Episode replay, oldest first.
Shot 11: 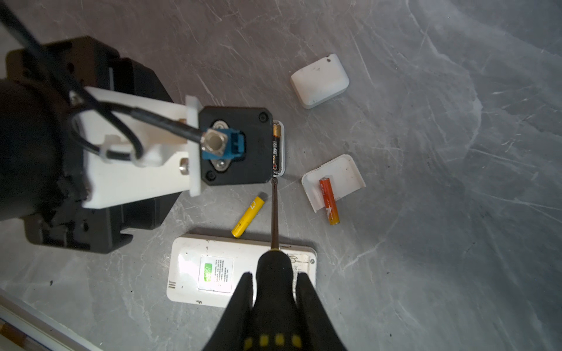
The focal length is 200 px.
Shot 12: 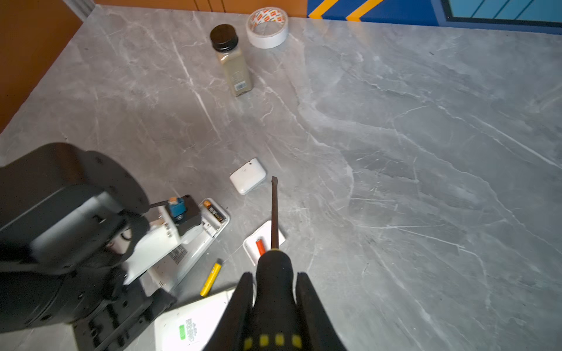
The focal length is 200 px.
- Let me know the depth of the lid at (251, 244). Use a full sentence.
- Along the camera's viewing axis, the lid at (251, 244) is 29.5 cm out.
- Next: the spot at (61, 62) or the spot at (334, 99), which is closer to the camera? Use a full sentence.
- Between the spot at (61, 62) and the spot at (334, 99), the one closer to the camera is the spot at (334, 99).
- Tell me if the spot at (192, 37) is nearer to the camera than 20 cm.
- No
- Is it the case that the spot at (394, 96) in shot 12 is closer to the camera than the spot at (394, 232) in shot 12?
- No
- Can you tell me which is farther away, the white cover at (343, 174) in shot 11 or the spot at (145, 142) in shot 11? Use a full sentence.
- Of the pair the white cover at (343, 174) in shot 11 and the spot at (145, 142) in shot 11, the one farther out is the white cover at (343, 174) in shot 11.
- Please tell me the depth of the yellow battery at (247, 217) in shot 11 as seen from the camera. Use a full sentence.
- Judging by eye, the yellow battery at (247, 217) in shot 11 is 19.4 cm from the camera.
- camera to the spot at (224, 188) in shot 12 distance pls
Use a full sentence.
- In camera coordinates, the spot at (224, 188) in shot 12 has a depth of 33.2 cm.
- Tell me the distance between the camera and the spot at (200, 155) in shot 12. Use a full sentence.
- The distance from the camera to the spot at (200, 155) in shot 12 comes out to 35.9 cm.
